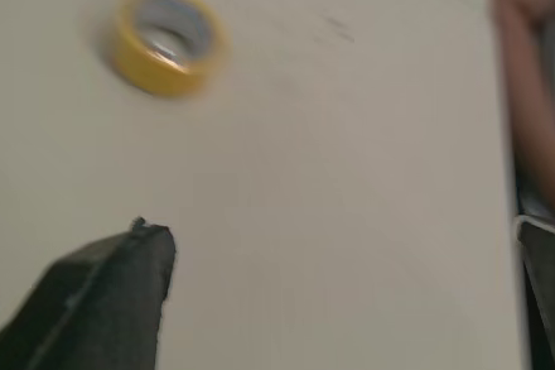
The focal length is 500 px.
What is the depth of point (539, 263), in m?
0.093
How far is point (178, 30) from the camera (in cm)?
20.6
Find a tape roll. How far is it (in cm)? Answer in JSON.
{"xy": [169, 42], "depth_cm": 20.2}
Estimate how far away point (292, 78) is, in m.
0.248
